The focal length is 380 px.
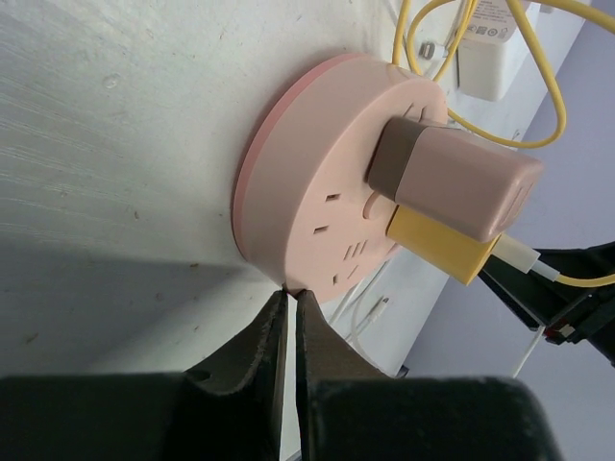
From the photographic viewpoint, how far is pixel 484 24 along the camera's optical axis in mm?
215

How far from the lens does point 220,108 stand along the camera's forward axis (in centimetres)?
11.0

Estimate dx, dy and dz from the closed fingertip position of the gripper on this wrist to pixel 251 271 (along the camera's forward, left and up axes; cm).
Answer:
(1.1, 1.8, 0.8)

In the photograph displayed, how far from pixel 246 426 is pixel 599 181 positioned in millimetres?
763

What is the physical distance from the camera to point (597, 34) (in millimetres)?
656

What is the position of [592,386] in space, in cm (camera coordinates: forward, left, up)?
(59.3, -44.6, -24.5)

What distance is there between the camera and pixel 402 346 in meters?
0.582

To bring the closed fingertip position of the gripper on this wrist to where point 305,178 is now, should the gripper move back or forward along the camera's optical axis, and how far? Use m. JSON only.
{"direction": "back", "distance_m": 0.039}

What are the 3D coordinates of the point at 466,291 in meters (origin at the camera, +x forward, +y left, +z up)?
(0.698, -0.286, -0.108)

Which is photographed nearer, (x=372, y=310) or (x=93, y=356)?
(x=93, y=356)

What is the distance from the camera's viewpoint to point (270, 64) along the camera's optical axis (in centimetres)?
11.8

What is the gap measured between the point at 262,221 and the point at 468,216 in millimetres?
65

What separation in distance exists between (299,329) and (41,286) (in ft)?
0.212

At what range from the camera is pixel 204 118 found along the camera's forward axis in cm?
10.7

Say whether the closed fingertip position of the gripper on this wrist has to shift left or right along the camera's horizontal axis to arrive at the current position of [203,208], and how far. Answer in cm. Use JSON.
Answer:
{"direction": "left", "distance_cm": 2.8}

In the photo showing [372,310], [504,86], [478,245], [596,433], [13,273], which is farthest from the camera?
[596,433]

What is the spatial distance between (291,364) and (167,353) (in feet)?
0.265

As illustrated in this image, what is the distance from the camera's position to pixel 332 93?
4.52 inches

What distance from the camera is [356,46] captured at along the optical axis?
5.85 inches

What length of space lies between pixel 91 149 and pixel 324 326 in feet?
0.240

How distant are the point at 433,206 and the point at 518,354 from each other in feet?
2.141

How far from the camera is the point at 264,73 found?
0.385 ft

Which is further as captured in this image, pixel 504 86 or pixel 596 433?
pixel 596 433

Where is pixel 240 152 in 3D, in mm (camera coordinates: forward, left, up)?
(124, 24, 27)

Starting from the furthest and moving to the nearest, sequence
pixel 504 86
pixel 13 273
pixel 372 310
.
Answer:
pixel 372 310 > pixel 504 86 > pixel 13 273

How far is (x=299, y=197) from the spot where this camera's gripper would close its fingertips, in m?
0.052

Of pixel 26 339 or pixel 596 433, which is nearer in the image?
pixel 26 339
